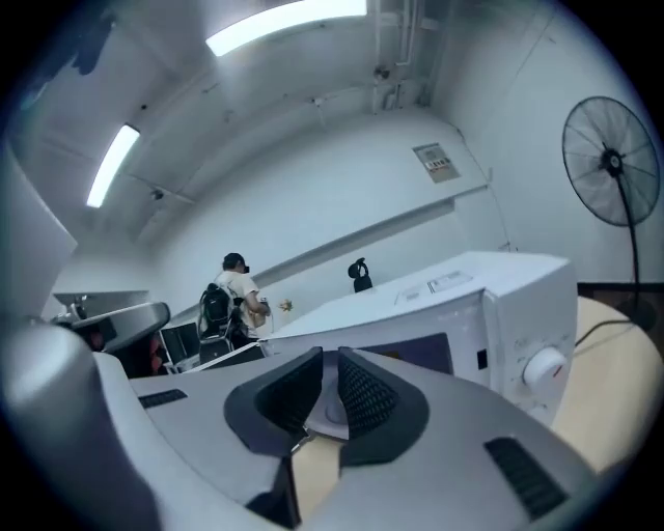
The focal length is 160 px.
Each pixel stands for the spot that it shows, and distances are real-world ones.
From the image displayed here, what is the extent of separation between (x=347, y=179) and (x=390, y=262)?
1.072 meters

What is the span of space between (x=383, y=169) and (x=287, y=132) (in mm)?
1323

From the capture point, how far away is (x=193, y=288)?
1860mm

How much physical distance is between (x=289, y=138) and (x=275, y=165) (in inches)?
18.05

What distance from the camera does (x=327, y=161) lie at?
66.21 inches

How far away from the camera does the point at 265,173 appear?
1758 mm

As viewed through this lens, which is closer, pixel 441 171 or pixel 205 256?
pixel 441 171

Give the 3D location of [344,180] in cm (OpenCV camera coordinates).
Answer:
(12.0, -97.5, 165.8)

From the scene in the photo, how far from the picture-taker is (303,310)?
5.899 feet

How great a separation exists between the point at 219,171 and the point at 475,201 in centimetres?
347.6

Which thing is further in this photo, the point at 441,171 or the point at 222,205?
the point at 222,205

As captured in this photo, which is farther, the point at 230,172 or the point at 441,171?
the point at 230,172

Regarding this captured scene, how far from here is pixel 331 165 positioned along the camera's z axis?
65.96 inches

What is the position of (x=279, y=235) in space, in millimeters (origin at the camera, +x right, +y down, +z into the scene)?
(-628, -347, 1721)

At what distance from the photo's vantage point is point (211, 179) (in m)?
1.740

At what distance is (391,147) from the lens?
1.613 meters

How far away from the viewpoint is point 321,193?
1681 mm

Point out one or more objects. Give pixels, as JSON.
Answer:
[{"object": "dial", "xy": [545, 366]}]
